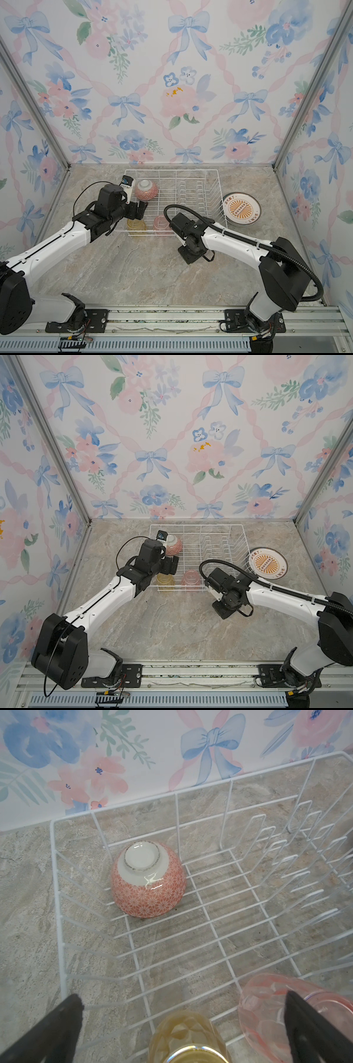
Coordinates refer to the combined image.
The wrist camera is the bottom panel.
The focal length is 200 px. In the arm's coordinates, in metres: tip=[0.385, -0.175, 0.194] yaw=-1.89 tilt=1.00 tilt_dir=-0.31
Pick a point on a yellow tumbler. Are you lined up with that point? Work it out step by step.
Yellow tumbler: at (185, 1036)
Where the gripper would land if it went straight down: (178, 1013)
Gap right in the image ≈ 0.005 m
Gap up in the image ≈ -0.017 m
Image right, in the arm's axes = (cos(yaw), sin(yaw)) = (cos(-1.89), sin(-1.89)) = (-0.314, -0.949)
Image up, in the arm's axes = (-sin(yaw), cos(yaw)) = (0.949, -0.314)
Move = gap right × image right + gap up × image up = 0.005 × (-0.314, -0.949) + (-0.017) × (0.949, -0.314) = (-0.018, 0.001) m
Target = tip + move = (0.385, -0.175) + (-0.018, 0.001) = (0.367, -0.174) m
Length of the move = √((-0.018)² + 0.001²) = 0.018 m
Lined up (within 0.02 m)? 0.018 < 0.02, so yes
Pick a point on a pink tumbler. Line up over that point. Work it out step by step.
Pink tumbler: at (261, 1009)
Where the gripper would land if it went straight down: (178, 1013)
Gap right in the image ≈ 0.077 m
Gap up in the image ≈ 0.001 m
Image right, in the arm's axes = (cos(yaw), sin(yaw)) = (cos(-1.89), sin(-1.89)) = (-0.314, -0.949)
Image up, in the arm's axes = (-sin(yaw), cos(yaw)) = (0.949, -0.314)
Move = gap right × image right + gap up × image up = 0.077 × (-0.314, -0.949) + 0.001 × (0.949, -0.314) = (-0.023, -0.073) m
Target = tip + move = (0.385, -0.175) + (-0.023, -0.073) = (0.362, -0.248) m
Length of the move = √((-0.023)² + (-0.073)²) = 0.077 m
Lined up already (within 0.02 m)? 0.077 ≥ 0.02, so no
